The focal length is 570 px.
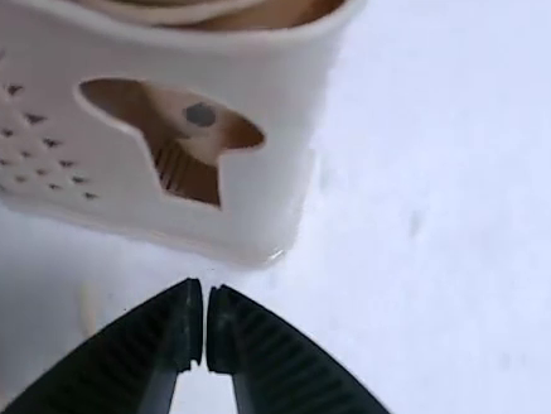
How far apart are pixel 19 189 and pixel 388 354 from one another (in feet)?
0.573

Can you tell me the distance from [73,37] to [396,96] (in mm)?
198

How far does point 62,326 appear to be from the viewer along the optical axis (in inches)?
9.41

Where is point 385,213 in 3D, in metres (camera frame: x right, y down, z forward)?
(0.049, 0.003, 0.262)

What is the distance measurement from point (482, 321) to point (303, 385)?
167 millimetres

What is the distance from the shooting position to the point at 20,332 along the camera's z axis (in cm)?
23.7

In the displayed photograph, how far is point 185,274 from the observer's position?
24.9cm

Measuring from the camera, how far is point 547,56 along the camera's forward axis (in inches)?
11.77

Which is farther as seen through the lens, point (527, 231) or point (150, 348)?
point (527, 231)

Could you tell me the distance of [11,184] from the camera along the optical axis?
0.803 feet

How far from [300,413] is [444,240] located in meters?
0.180

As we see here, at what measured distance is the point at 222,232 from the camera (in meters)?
0.227

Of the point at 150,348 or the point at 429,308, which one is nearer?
the point at 150,348

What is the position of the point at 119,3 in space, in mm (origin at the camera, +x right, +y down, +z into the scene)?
(-30, -39, 108)

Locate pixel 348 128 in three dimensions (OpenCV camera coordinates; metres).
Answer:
(0.035, -0.038, 0.280)

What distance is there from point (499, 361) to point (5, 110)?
209mm

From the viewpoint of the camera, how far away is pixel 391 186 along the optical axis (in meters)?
0.268

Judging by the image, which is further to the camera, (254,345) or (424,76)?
(424,76)

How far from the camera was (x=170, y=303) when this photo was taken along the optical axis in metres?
0.130

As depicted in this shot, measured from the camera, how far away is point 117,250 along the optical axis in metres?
0.251

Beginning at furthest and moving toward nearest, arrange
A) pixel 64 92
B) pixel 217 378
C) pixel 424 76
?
pixel 424 76 > pixel 217 378 > pixel 64 92

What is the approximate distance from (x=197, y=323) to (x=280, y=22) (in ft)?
0.231

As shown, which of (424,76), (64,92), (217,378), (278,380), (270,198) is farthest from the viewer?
(424,76)
